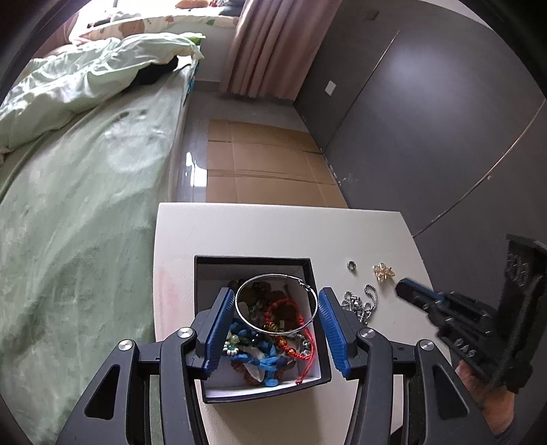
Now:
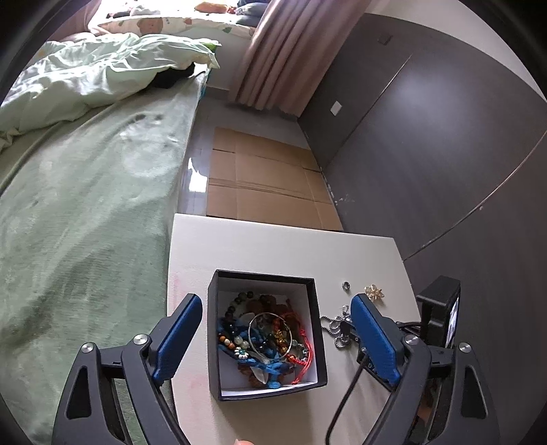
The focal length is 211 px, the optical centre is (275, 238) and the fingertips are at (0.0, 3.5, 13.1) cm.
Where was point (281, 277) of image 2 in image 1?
[272, 259]
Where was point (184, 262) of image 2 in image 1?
[169, 253]
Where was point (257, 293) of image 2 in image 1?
[249, 280]
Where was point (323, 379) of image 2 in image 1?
[327, 374]
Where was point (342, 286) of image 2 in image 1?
[347, 267]
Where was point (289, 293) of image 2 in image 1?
[287, 278]
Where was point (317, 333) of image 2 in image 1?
[316, 322]
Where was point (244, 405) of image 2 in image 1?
[238, 407]
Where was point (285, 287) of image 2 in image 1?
[280, 270]
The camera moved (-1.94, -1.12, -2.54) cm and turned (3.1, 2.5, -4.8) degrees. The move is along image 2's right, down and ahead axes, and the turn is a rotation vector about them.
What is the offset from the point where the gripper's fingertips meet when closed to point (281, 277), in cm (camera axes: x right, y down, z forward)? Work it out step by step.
Same point in image 1: (272, 259)
Lens distortion: small
Corrected for the turn = (272, 259) rotated by (-3.1, -2.5, 4.8) degrees = (260, 270)
Shift in x = 260 − 281 = -21 px
Pixels from centre = 260 − 275 = -15 px
Depth = (focal length × move right − pixels from centre × move ahead) ÷ shift = (211 × (-1.94) − (-15) × (-2.54)) ÷ (-21) = (-409.34 − 38.1) ÷ (-21) = -447.44 ÷ (-21) = 21.3 cm
Right of the camera = (x − centre x) × depth ÷ focal length = (281 − 275) × 21.3 ÷ 211 = 0.6 cm
Down from the camera = (y − centre y) × depth ÷ focal length = (277 − 238) × 21.3 ÷ 211 = 3.9 cm
From the fingertips = (right, down, depth) − fingertips = (0.6, 3.9, 21.3) − (0.0, 3.5, 13.1) = (0.6, 0.4, 8.2) cm
Between the fingers? no
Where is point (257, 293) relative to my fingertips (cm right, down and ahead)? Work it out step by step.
Same point in image 1: (249, 280)
Lens distortion: small
Corrected for the turn = (249, 280) rotated by (-3.1, -2.5, 4.8) degrees = (235, 290)
Shift in x = 235 − 257 = -22 px
Pixels from centre = 235 − 275 = -40 px
Depth = (focal length × move right − pixels from centre × move ahead) ÷ shift = (211 × (-1.94) − (-40) × (-2.54)) ÷ (-22) = (-409.34 − 101.6) ÷ (-22) = -510.94 ÷ (-22) = 23.2 cm
Right of the camera ≈ -2.0 cm
Down from the camera ≈ 6.2 cm
From the fingertips = (right, down, depth) − fingertips = (-2.0, 6.2, 23.2) − (0.0, 3.5, 13.1) = (-2.0, 2.7, 10.1) cm
Between the fingers? no
